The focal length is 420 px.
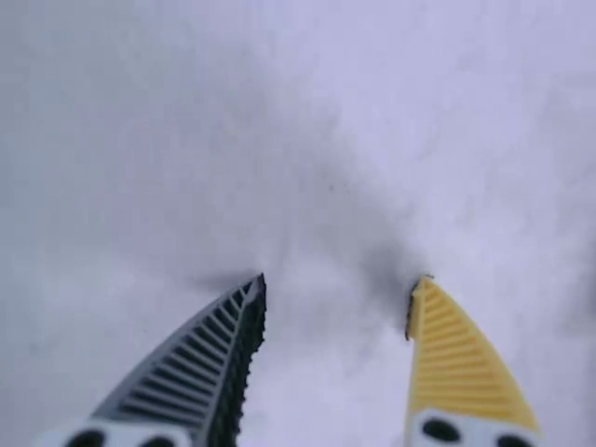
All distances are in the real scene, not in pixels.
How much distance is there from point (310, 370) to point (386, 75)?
9.3cm

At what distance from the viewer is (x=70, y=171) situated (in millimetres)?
114

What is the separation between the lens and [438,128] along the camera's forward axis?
0.11m

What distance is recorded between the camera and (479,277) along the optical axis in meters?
0.13

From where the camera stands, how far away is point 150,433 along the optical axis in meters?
0.07

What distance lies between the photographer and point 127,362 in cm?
13.8

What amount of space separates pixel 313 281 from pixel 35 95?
90 millimetres

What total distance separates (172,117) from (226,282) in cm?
5.0

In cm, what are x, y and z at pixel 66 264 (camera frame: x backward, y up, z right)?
(-12.7, -1.2, -7.0)

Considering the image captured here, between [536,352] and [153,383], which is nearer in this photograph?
[153,383]

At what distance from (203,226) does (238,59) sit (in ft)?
0.15

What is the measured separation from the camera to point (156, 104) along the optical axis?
111 mm

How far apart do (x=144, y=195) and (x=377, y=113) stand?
6.8cm

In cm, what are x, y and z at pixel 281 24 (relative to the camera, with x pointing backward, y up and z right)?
(-10.4, 4.9, -0.4)

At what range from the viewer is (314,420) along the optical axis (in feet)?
0.47

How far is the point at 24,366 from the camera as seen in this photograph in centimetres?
13.9

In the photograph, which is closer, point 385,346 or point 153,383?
point 153,383

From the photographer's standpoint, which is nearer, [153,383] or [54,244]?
[153,383]

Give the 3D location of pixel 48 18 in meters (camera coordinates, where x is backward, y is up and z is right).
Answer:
(-0.103, 0.051, -0.061)

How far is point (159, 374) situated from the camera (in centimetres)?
8.9

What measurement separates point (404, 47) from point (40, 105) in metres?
0.09
